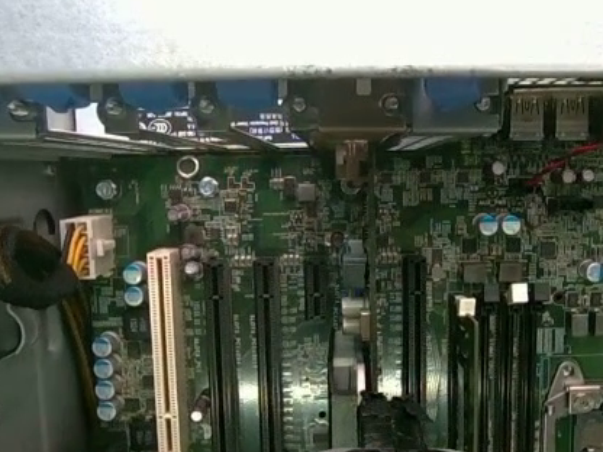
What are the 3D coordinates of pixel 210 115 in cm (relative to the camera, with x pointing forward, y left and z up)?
(13.0, 2.0, 2.4)

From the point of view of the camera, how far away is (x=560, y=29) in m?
0.083

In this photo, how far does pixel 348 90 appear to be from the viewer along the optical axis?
0.124 meters

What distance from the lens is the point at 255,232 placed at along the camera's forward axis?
241 millimetres

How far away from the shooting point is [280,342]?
244 mm

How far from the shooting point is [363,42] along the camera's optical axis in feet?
0.280

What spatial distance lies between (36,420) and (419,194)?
17.0 centimetres

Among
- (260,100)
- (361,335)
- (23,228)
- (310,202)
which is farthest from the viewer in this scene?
(310,202)

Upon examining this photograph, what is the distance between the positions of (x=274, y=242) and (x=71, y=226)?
0.077 meters

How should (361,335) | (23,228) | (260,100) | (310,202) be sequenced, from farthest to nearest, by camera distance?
(310,202)
(23,228)
(361,335)
(260,100)

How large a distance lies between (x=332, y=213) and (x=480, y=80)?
13.0 centimetres

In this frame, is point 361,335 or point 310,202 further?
point 310,202

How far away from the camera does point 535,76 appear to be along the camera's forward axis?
86 mm

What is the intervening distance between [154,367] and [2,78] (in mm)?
165

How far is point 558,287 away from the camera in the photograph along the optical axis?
0.233 m

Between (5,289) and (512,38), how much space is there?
0.539ft

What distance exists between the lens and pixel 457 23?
0.276 ft

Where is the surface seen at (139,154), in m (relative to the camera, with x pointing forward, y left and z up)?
(0.235, 0.064, 0.028)

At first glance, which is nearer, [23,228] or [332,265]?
[23,228]

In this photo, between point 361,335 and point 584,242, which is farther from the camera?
point 584,242

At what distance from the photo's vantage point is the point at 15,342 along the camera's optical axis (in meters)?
0.209

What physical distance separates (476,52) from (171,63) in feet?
0.150

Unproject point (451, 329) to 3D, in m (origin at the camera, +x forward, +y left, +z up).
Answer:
(0.234, -0.063, -0.044)
